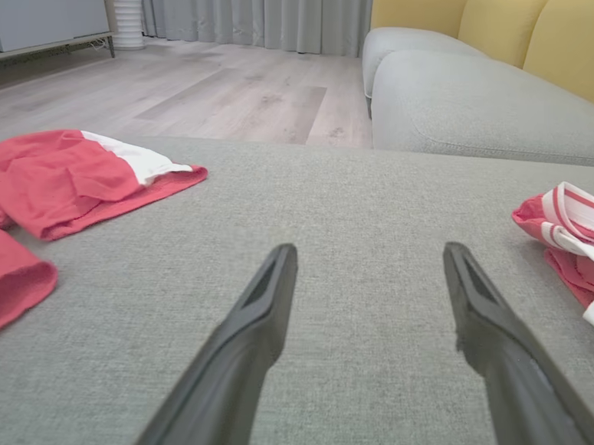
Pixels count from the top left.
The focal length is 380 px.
(1) How far is the point at (x=21, y=347) from where the picture was taken?
[A] 413 millimeters
[B] 836 millimeters
[C] 204 millimeters
[D] 1693 millimeters
Solution: C
(2) Tell me the distance between the point at (x=281, y=171) and the point at (x=507, y=87).
[A] 780 millimeters
[B] 1482 millimeters
[C] 410 millimeters
Solution: A
(3) Estimate the true distance between the point at (x=21, y=347) and the point at (x=172, y=219).
[A] 119 millimeters
[B] 253 millimeters
Solution: A
